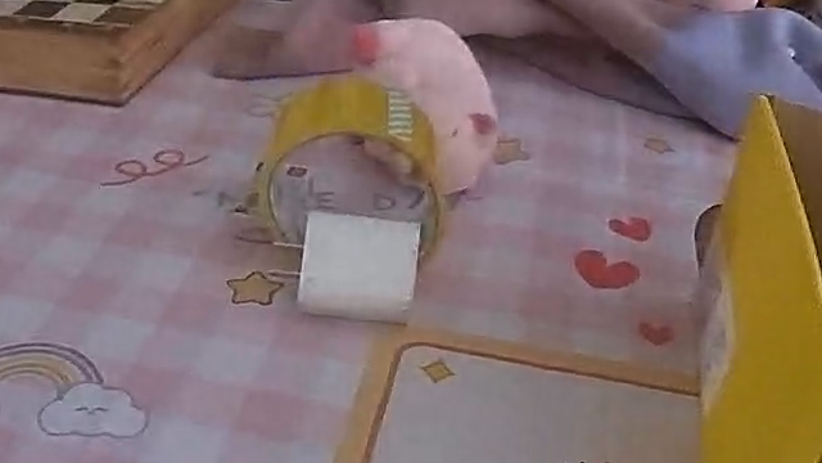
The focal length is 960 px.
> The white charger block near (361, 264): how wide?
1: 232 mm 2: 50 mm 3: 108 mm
2
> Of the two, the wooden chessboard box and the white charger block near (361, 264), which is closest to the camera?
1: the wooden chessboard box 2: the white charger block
2
